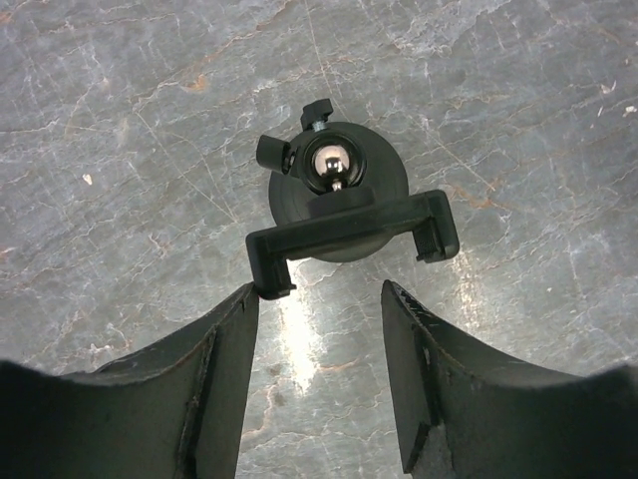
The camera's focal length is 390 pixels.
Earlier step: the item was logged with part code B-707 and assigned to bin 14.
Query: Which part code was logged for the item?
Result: Part code B-707
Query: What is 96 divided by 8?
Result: 96 divided by 8 is 12.
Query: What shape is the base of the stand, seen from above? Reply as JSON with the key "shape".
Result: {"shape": "round"}
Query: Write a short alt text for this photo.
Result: A dark bracket on a stand sits on a grey marbled surface in front of two gripper fingers.
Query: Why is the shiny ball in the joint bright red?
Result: It's silver, not red.
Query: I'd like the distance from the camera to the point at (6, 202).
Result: 0.34 m
